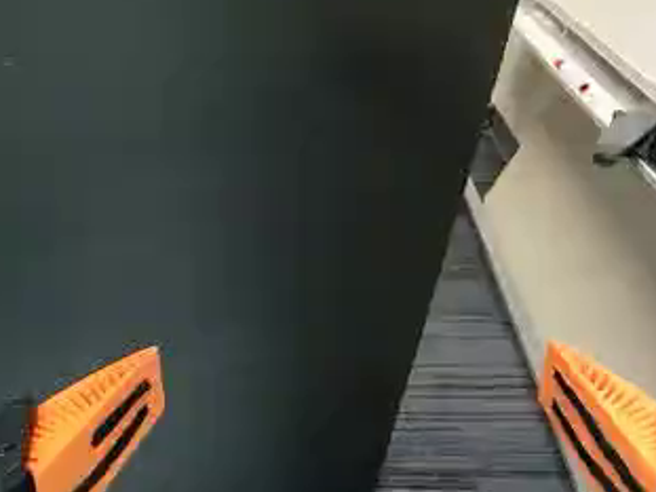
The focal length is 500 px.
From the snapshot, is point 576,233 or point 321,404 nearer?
point 321,404

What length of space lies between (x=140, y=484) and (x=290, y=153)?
403 millimetres

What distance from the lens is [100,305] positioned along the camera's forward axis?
0.370 meters

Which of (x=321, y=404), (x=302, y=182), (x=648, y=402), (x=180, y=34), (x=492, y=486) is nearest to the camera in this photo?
(x=648, y=402)

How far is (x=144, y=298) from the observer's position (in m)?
0.385

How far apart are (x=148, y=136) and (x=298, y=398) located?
37.5 centimetres

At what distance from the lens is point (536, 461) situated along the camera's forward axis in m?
1.054

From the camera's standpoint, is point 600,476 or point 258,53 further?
point 258,53

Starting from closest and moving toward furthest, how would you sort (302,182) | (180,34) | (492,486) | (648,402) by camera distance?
(648,402) → (180,34) → (302,182) → (492,486)

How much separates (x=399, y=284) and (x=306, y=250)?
14.3cm

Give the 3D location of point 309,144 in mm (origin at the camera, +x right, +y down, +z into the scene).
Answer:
(-15, -74, 366)

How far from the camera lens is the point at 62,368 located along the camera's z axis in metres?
0.389

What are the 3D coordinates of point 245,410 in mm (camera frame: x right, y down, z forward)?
(-90, 178, 548)

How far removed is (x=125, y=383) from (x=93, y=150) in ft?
0.596

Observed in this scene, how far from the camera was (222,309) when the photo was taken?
432mm

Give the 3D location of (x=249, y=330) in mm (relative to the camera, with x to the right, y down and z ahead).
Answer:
(-73, 78, 465)

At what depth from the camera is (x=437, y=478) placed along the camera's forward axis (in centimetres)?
101.5

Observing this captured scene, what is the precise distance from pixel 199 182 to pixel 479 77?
0.773ft

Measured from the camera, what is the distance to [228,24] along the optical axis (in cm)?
28.7

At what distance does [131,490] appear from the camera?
1.766 feet

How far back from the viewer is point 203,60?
293 mm

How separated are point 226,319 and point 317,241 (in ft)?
0.344

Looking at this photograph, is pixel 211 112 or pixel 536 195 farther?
pixel 536 195
